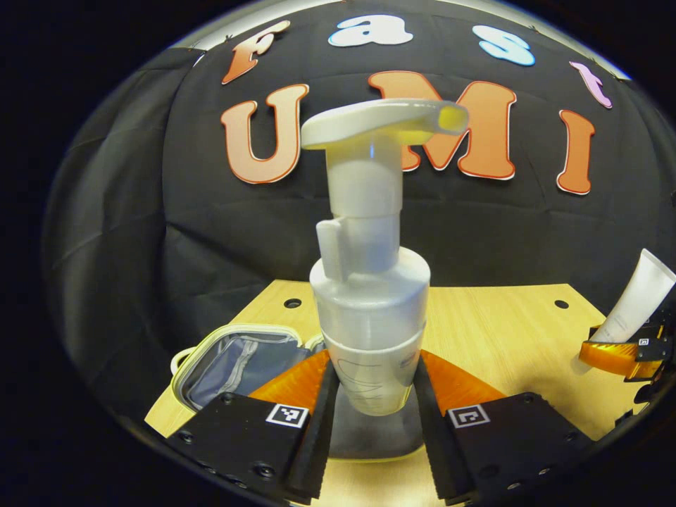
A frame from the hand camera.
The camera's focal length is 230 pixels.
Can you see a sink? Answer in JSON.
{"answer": false}
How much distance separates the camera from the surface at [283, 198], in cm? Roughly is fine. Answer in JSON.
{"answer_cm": 60}
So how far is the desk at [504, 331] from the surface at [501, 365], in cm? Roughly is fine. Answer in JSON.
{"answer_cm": 13}
